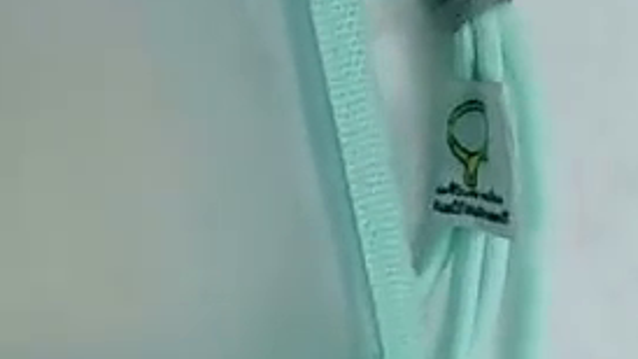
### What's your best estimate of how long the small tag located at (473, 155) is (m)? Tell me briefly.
0.029 m.

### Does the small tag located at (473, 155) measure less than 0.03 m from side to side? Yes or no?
yes

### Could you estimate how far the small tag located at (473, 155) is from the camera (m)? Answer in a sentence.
That's 0.212 m.

